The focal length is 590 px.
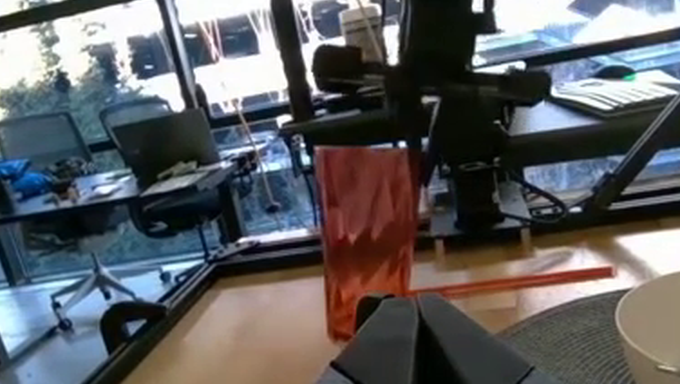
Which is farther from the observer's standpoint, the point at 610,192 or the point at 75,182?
the point at 75,182

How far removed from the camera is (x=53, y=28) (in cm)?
356.1

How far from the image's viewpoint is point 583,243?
0.68m

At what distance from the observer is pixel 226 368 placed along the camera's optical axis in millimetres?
574

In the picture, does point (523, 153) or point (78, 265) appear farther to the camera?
point (78, 265)

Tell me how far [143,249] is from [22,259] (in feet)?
2.83

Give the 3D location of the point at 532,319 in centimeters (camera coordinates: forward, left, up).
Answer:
(52.4, -17.6, -11.7)

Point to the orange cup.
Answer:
[369, 232]

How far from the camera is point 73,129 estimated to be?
360.7cm

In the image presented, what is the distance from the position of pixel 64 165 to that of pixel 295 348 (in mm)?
2768

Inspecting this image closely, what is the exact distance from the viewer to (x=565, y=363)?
0.44 meters

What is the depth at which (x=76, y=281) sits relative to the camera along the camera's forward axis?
11.817ft

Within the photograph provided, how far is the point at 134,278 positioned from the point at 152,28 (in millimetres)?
1479

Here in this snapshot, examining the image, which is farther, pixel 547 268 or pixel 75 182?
pixel 75 182

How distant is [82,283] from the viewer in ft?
11.36

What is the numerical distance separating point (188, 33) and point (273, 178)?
3.361 ft

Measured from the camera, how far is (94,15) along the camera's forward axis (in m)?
3.52

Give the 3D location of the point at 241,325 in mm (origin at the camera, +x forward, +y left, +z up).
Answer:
(674, 113, -154)
